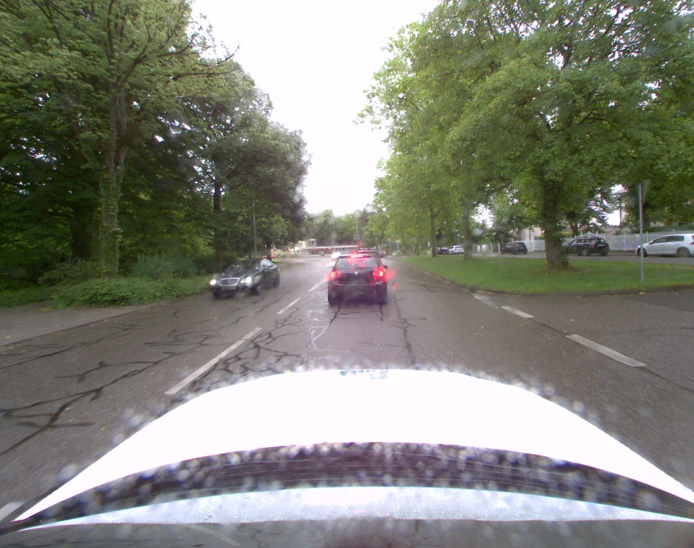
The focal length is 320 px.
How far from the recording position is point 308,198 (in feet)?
71.9

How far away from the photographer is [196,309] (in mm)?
9471

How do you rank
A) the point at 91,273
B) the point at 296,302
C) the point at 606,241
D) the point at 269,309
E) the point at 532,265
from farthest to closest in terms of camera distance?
the point at 606,241, the point at 532,265, the point at 91,273, the point at 296,302, the point at 269,309

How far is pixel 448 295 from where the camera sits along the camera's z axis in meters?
10.7

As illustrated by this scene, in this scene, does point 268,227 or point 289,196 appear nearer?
point 289,196

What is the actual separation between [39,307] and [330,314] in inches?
429

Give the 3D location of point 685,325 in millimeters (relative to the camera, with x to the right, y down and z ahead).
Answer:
(5997, 892, 5458)

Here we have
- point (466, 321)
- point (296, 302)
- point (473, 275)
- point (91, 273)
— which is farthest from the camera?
point (473, 275)

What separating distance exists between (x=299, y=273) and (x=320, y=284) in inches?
375

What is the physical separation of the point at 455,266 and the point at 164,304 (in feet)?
58.0

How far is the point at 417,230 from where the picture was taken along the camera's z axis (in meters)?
45.8

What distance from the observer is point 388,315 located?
760 cm

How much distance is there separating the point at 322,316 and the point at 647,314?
6.93 metres

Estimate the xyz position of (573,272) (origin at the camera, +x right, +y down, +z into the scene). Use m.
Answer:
(8.86, -0.08, 12.05)

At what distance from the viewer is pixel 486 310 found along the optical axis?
310 inches

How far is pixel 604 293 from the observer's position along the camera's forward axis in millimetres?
8908

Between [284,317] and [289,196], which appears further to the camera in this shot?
[289,196]

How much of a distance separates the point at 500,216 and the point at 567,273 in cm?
3817

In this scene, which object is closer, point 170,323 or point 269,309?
point 170,323

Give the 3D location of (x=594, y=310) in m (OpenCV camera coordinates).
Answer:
(5.58, 0.80, 7.02)

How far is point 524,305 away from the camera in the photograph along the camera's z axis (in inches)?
322

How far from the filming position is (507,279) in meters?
12.7

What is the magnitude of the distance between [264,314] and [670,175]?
37.8 ft
